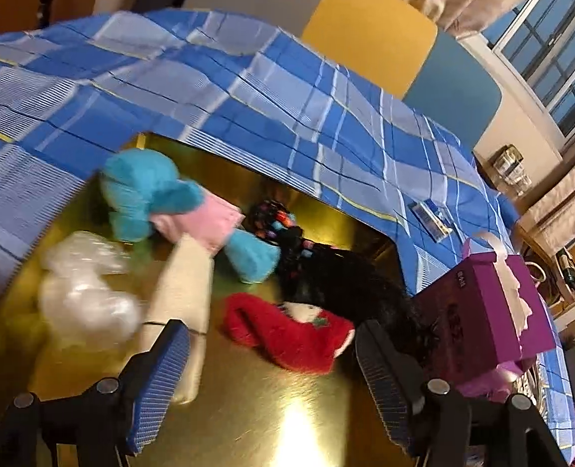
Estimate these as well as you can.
In camera coordinates, the purple gift box at 490,313 has a depth of 7.2 in.
The pink cloth at 214,217 lies at roughly 8.2 in from the camera.
The camera is separated from the fluffy red sock at 284,338 by 7.8 in.
The depth of the blue plaid bedspread at 28,92 is 10.4 in.
The camera sees the cream knit sock at 184,293 at a depth of 7.3 in.
In camera coordinates, the gold tray at 319,433 has a depth of 7.7 in.
The point at 335,430 sits 8.0 in from the camera.
In camera coordinates, the fuzzy teal plush at 143,197 has a depth of 7.8 in.
